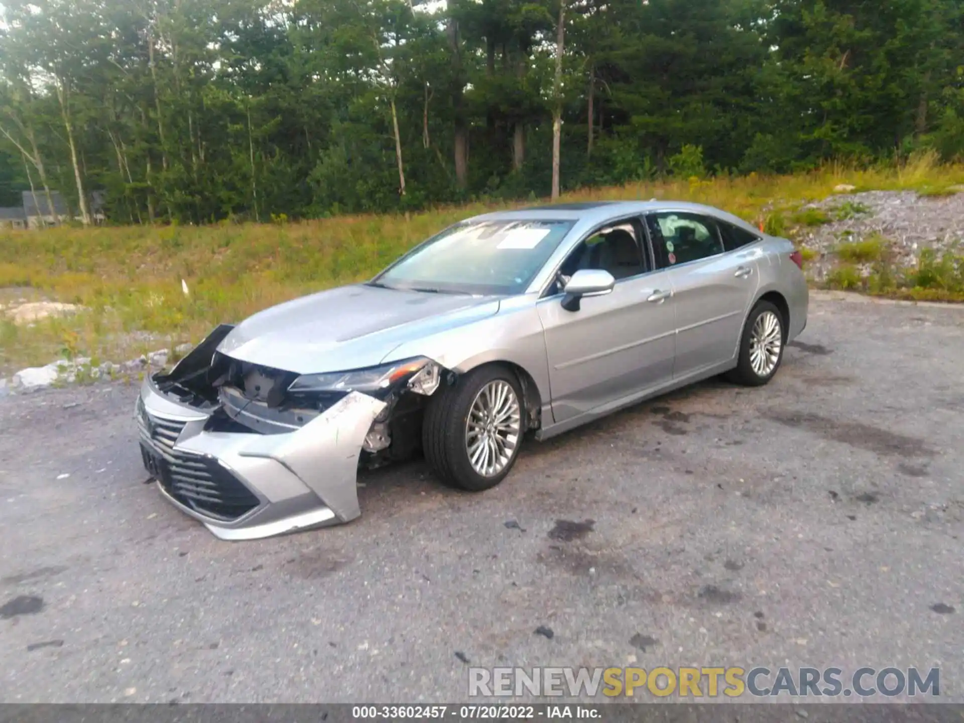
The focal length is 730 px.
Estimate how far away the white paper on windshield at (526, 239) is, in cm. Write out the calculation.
Opposite edges: (496, 247), (550, 230)
Real size ≈ 38.0 cm
Size in the image = √((550 − 496)² + (247 − 230)²) = 57 px
Depth = focal length × real size ÷ size in the image = 730 × 38.0 ÷ 57 = 486.7 cm
